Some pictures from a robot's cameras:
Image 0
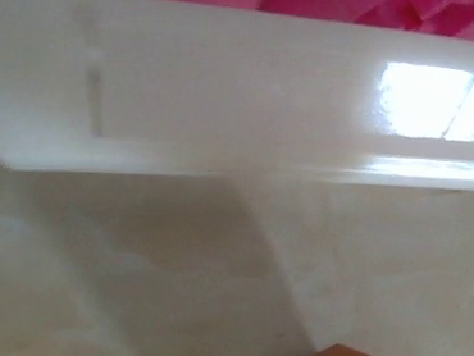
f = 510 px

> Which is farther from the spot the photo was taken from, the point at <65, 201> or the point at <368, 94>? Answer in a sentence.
Ranking the point at <65, 201> and the point at <368, 94> by depth, the farther comes out as the point at <65, 201>.
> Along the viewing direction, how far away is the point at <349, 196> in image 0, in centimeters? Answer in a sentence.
From where the picture was taken, the point at <349, 196> in image 0 is about 12.1 cm away.
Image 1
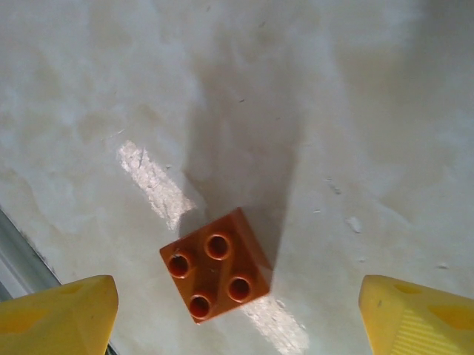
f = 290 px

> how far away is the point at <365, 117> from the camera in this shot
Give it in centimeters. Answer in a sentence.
From the lens, the point at <365, 117> is about 11.1 cm away.
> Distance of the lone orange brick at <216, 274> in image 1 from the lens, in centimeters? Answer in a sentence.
The lone orange brick at <216, 274> in image 1 appears at a camera distance of 10.4 cm.
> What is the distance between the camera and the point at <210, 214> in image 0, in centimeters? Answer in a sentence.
The point at <210, 214> in image 0 is at a depth of 11.3 cm.
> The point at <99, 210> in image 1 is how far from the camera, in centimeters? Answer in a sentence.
The point at <99, 210> in image 1 is at a depth of 13.4 cm.
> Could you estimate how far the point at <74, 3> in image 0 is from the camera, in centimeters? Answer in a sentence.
The distance from the camera to the point at <74, 3> in image 0 is 6.5 cm.
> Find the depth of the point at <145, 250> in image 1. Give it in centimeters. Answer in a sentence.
The depth of the point at <145, 250> in image 1 is 13.1 cm.
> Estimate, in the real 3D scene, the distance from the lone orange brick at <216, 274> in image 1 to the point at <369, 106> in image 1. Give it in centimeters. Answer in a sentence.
The distance separating the lone orange brick at <216, 274> in image 1 and the point at <369, 106> in image 1 is roughly 8.5 cm.
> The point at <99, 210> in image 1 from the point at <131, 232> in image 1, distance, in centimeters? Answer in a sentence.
The Euclidean distance from the point at <99, 210> in image 1 to the point at <131, 232> in image 1 measures 1.9 cm.
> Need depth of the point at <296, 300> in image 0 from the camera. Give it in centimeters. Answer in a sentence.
In camera coordinates, the point at <296, 300> in image 0 has a depth of 11.4 cm.
